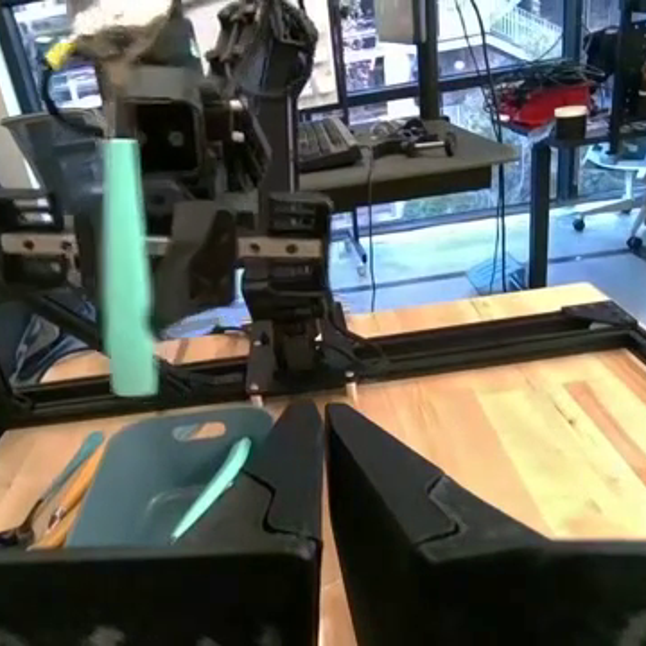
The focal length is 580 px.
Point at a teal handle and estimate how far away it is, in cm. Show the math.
Position in the image: (126, 295)
Endpoints: (101, 269), (147, 266)
Apparent span = √((147 − 101)² + (269 − 266)²) = 46 px
Actual span ≈ 1.9 cm
Distance from the camera = focal length × actual span ÷ apparent span = 580 × 1.9 ÷ 46 = 24.0 cm
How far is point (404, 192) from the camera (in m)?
0.995
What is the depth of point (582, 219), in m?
3.372
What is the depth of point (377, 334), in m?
0.768
